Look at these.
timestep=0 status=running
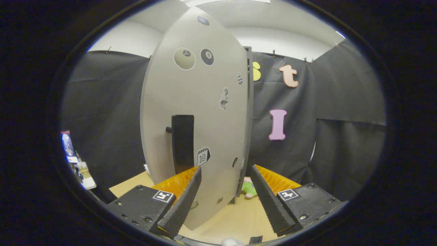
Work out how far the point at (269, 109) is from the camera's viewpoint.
around 914 mm
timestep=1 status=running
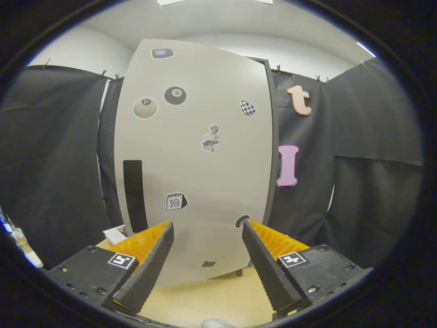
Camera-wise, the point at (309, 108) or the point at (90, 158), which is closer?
the point at (90, 158)
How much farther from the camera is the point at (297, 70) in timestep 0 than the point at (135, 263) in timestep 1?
731 mm
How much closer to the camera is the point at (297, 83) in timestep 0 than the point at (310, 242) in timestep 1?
135 mm
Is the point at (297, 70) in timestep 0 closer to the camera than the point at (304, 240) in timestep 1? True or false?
true
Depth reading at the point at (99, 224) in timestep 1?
around 760 mm
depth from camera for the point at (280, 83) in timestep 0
around 865 mm
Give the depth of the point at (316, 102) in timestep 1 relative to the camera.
around 873 mm
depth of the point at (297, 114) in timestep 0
around 851 mm
